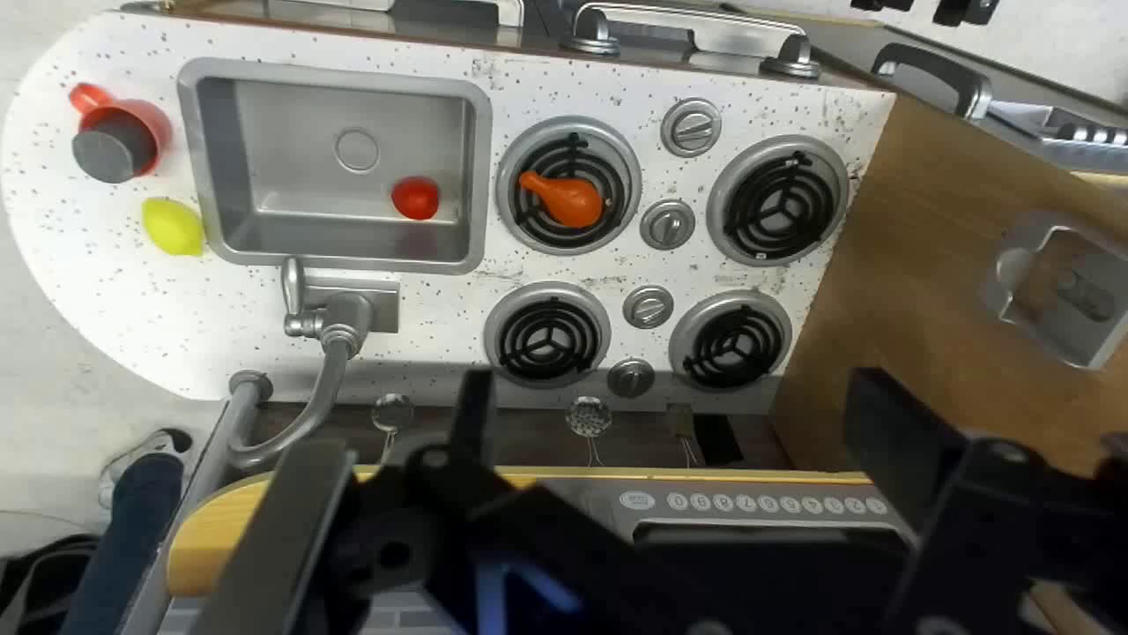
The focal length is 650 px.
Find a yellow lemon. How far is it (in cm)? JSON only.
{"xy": [170, 221], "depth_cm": 54.9}
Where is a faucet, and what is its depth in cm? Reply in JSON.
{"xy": [335, 323], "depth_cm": 58.3}
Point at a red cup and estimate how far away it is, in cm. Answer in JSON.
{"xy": [95, 104], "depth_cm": 50.6}
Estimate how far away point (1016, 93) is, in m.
0.550
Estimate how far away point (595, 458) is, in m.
0.674
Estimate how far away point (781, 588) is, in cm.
8.6
